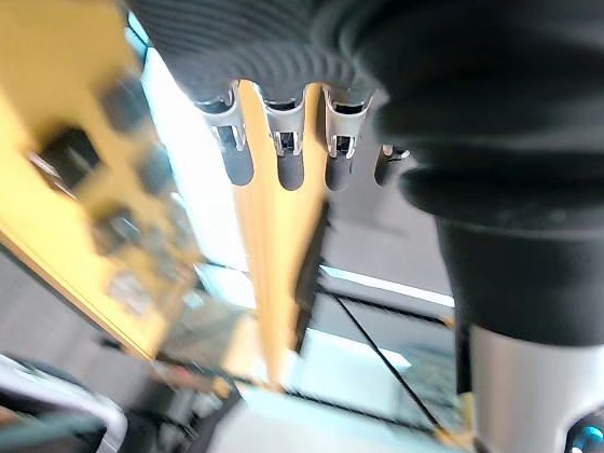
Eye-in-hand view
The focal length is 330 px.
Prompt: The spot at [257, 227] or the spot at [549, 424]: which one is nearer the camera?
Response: The spot at [549, 424]

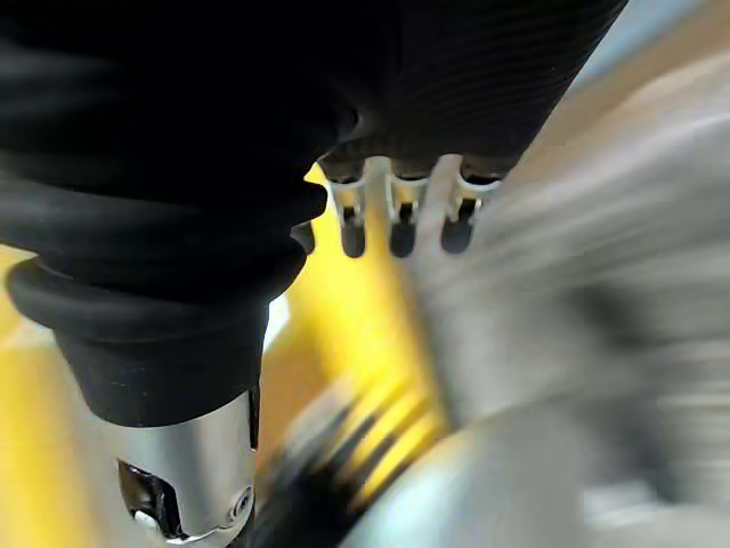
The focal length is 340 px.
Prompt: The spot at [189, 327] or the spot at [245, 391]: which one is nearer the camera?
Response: The spot at [189, 327]

